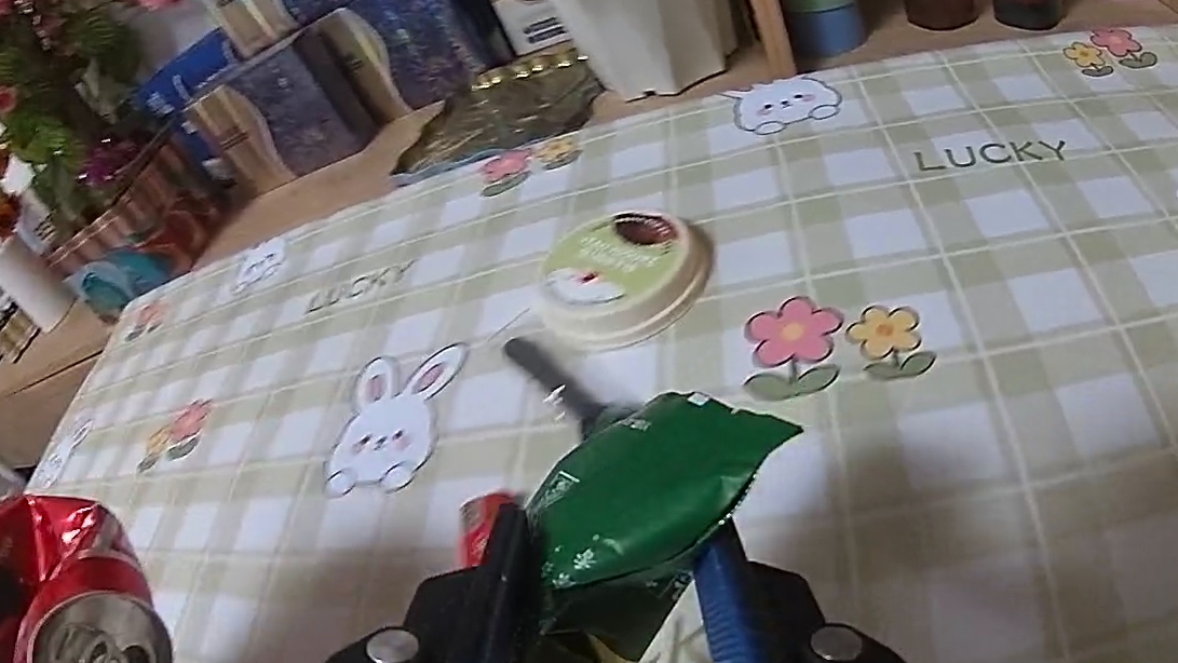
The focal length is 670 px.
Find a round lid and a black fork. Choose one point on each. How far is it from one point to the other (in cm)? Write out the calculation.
Round lid: at (621, 275), depth ≈ 31.5 cm
Black fork: at (551, 383), depth ≈ 30.4 cm
Offset across the image ≈ 6.0 cm
Depth offset = 31.5 − 30.4 = 1.1 cm
Straight-line distance = √(offset across the image² + depth offset²) = √(6.0² + 1.1²) = 6.1 cm
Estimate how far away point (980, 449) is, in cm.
21.0
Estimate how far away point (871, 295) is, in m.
0.28
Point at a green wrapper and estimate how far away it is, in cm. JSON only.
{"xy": [653, 498], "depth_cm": 10.4}
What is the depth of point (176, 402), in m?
0.44
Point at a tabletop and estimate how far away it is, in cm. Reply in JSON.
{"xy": [1095, 369], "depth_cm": 20.9}
